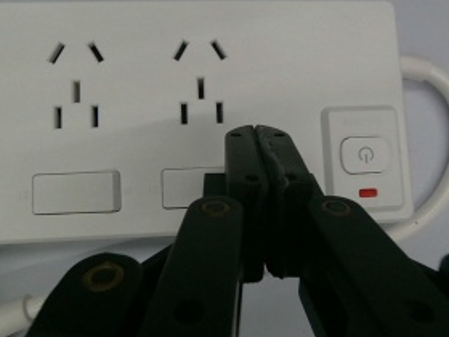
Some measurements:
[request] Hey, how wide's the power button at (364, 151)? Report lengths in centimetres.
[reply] 1.3
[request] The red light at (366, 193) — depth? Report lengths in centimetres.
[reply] 12.4
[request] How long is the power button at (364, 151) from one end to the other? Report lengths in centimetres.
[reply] 1.8
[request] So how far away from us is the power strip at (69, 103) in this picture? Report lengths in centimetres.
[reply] 12.2
